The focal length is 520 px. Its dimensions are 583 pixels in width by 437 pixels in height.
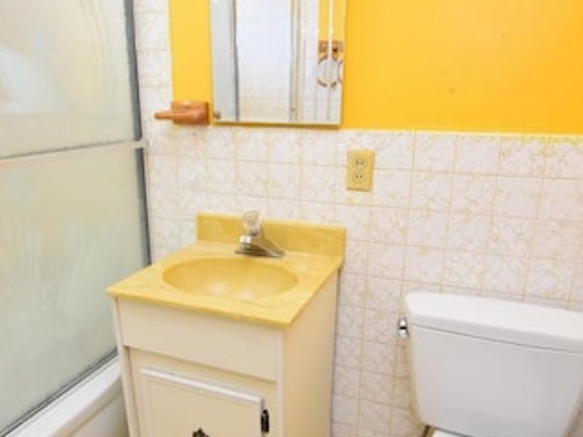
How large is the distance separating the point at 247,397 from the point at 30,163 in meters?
0.86

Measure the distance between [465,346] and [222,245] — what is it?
0.81 meters

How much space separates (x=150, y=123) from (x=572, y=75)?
3.99ft

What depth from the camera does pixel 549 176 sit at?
1.37 metres

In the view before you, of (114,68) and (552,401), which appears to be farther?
(114,68)

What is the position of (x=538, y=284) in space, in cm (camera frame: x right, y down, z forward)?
(66, 18, 144)

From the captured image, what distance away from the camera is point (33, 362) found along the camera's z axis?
1.49 m

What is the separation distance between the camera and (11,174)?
1362 mm

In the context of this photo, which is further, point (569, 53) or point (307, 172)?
point (307, 172)

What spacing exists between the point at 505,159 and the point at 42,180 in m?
1.28

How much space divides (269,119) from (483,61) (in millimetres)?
596

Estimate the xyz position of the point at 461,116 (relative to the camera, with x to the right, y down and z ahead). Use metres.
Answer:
(0.44, -0.27, 1.42)

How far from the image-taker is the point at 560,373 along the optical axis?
4.14 feet

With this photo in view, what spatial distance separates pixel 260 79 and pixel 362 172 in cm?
41

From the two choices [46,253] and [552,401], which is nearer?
[552,401]

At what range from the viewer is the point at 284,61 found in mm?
1526

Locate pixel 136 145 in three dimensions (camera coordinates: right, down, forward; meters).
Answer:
(-0.52, -0.24, 1.71)

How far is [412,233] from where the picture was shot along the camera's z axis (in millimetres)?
1517

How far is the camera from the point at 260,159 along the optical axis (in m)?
1.62

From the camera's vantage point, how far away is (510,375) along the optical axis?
4.24ft

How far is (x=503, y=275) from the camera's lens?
1462 millimetres
